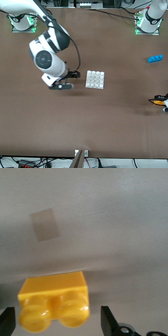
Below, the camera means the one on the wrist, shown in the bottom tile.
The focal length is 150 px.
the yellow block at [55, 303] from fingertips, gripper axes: Left: 0.001 meters, up: 0.020 meters, back: 0.030 meters
